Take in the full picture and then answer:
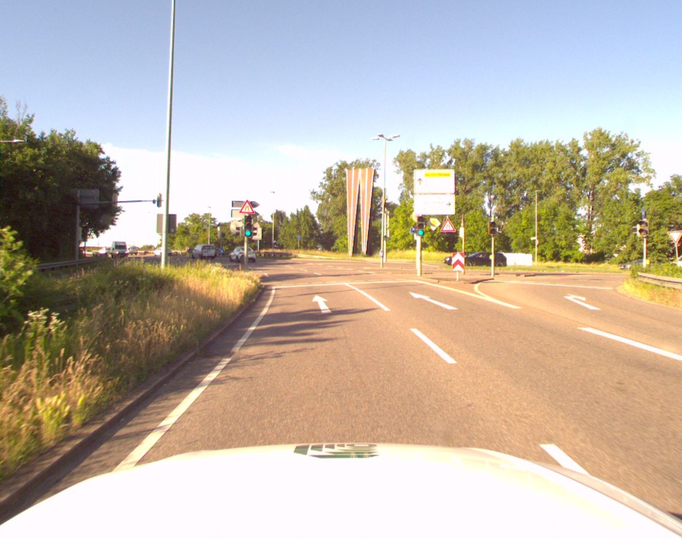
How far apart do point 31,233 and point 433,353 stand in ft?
152

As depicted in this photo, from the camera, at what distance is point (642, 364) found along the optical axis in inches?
272

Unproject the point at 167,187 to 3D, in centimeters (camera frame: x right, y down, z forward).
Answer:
(-532, -248, 1520)

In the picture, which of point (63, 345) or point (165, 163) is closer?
point (63, 345)

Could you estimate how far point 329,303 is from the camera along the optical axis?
1475 cm

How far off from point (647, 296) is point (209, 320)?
1426cm

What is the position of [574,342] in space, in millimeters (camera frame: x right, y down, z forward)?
(3801, 1169, 8445)

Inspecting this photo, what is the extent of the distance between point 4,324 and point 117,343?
1318 millimetres

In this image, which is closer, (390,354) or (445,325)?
(390,354)

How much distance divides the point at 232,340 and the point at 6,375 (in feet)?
15.4

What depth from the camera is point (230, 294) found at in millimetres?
13846

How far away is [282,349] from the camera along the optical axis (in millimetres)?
8069

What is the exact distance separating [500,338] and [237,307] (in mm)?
6978

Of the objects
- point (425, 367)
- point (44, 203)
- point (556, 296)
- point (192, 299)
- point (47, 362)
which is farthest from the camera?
point (44, 203)

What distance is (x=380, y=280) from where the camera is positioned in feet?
79.8

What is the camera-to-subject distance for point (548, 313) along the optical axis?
12.3 metres

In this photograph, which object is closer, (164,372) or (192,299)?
(164,372)

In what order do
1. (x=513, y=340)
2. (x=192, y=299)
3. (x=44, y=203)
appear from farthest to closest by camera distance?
(x=44, y=203)
(x=192, y=299)
(x=513, y=340)

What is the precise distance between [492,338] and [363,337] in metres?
2.25

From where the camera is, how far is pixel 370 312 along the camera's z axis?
12.5m

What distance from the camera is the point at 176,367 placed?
6706mm

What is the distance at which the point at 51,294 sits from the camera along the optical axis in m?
6.96

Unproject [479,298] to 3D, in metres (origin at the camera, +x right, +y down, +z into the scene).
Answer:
(4.16, 0.85, 15.55)
